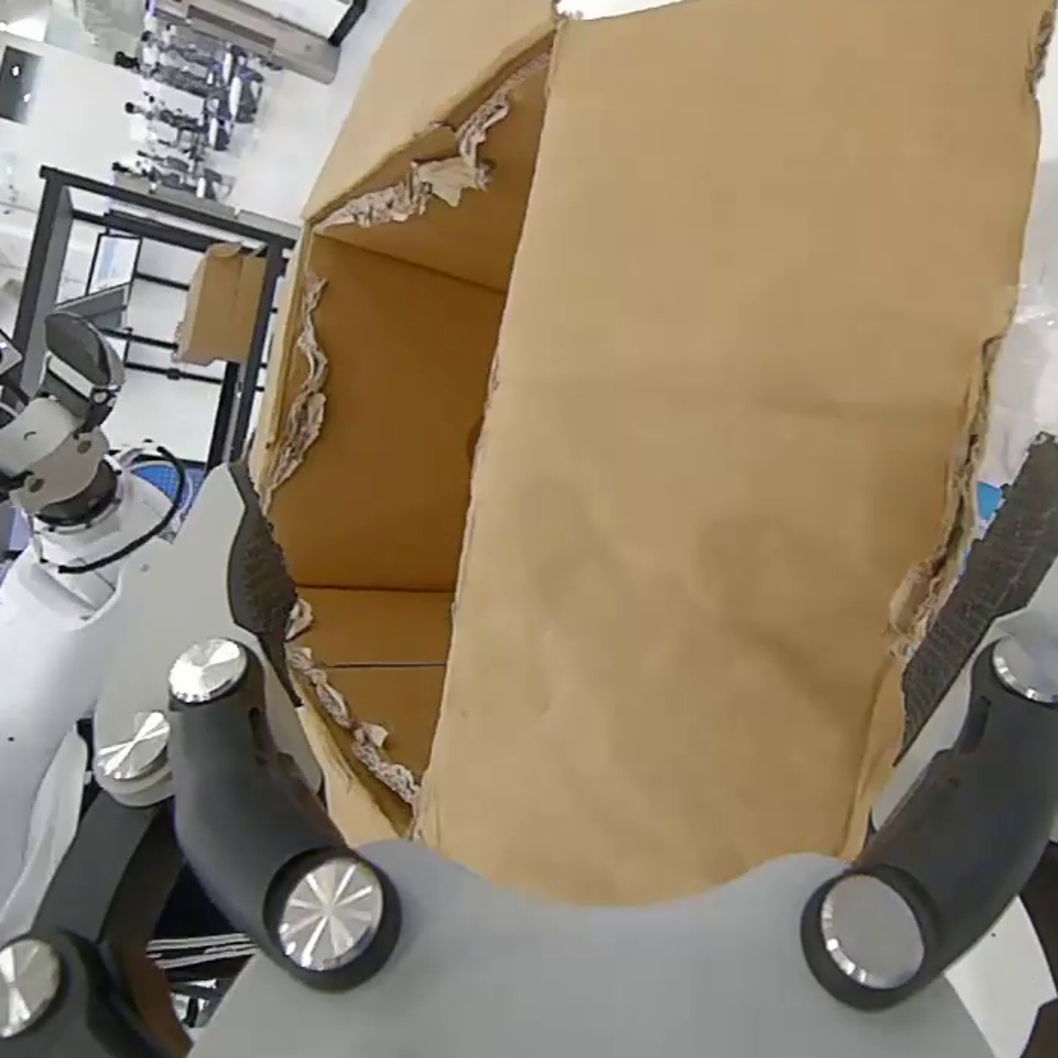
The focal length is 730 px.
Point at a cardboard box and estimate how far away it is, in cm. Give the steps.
Position in the image: (227, 294)
Endpoints: (208, 362), (240, 247)
Size in the image = √((240 - 208)² + (362 - 247)²) = 119 px
Real size ≈ 22.1 cm
Distance = focal length · real size / size in the image = 730 · 22.1 / 119 = 135.6 cm
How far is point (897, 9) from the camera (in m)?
0.142
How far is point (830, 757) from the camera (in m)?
0.133
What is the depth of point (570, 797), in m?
0.168
